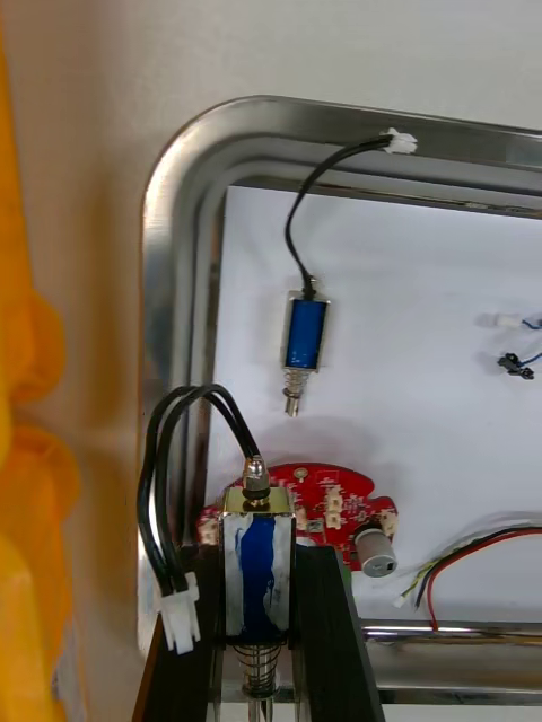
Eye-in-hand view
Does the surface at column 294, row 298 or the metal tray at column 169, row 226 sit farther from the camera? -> The farther one is the surface at column 294, row 298.
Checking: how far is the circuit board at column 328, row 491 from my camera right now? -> Approximately 191 millimeters.
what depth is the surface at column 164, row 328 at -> Maybe 153 millimeters.
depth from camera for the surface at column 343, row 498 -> About 195 millimeters from the camera.
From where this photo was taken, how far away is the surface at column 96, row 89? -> About 154 millimeters.
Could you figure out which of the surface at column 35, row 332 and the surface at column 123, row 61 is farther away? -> The surface at column 35, row 332, it's more distant.
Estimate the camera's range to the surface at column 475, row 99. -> About 163 millimeters from the camera.
